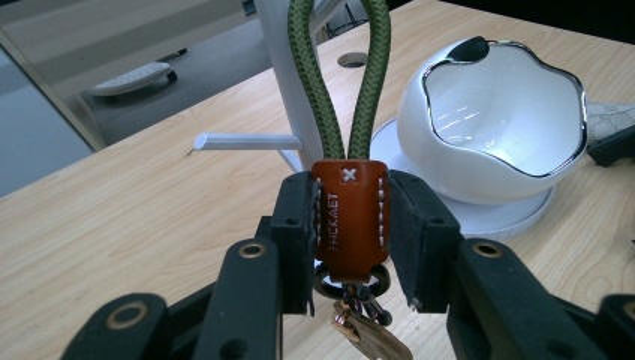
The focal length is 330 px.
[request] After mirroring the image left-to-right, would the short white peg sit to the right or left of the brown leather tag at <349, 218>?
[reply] right
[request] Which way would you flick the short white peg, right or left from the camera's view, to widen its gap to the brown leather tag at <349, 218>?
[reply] left
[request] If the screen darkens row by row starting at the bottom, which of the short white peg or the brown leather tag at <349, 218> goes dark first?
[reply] the brown leather tag
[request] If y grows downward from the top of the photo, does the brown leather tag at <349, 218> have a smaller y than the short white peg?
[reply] no
